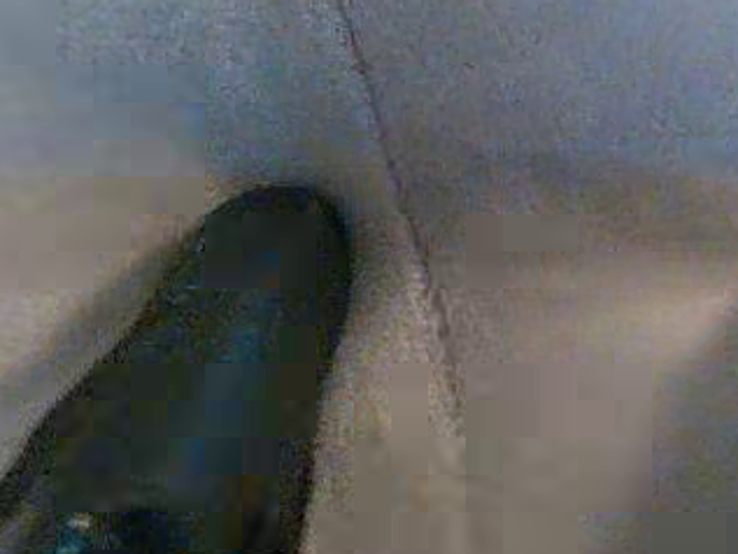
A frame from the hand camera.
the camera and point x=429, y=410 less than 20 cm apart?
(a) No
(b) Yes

b

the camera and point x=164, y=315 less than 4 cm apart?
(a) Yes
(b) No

b

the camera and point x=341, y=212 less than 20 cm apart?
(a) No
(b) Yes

b

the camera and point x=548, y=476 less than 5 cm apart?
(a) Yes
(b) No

b

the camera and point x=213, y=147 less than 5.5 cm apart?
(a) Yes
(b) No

b

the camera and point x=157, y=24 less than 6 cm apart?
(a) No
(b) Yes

a

